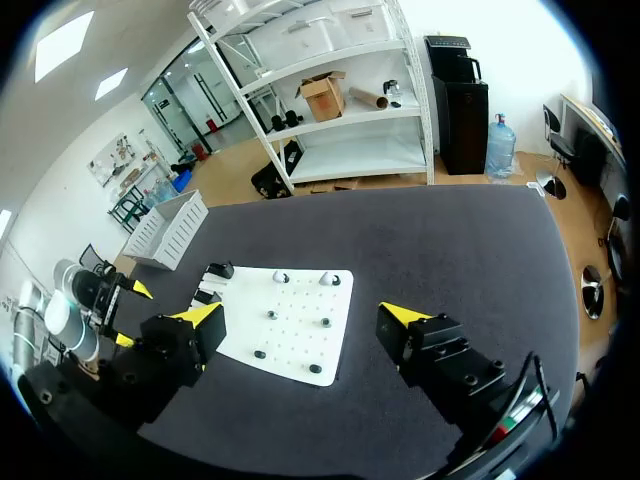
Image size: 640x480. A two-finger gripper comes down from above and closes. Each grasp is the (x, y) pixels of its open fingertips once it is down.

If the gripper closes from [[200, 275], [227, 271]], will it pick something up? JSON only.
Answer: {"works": false, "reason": "finger_hits_object"}

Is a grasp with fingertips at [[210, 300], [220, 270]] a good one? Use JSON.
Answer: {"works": false, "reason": "blocked"}

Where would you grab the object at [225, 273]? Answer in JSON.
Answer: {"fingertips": [[219, 288], [234, 260]]}

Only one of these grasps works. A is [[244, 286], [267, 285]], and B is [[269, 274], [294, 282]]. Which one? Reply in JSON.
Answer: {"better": "B", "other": "misses"}

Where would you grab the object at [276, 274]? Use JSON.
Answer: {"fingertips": [[268, 279], [295, 274]]}

